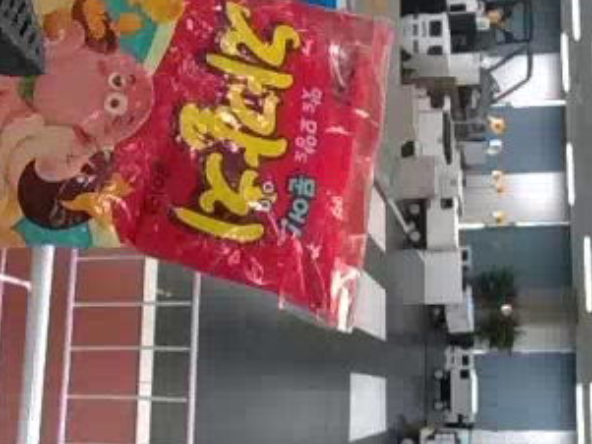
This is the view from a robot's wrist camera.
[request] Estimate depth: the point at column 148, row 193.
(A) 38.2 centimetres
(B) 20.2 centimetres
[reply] A
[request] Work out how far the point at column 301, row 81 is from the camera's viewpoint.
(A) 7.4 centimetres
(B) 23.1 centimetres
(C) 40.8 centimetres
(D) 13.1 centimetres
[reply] C
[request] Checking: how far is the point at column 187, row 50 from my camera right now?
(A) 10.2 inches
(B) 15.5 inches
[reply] B
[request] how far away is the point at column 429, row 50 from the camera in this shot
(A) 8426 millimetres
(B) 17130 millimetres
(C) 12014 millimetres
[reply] A
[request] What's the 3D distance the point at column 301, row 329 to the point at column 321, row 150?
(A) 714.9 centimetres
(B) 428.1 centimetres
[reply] B
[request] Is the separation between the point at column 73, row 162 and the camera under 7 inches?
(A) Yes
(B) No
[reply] B
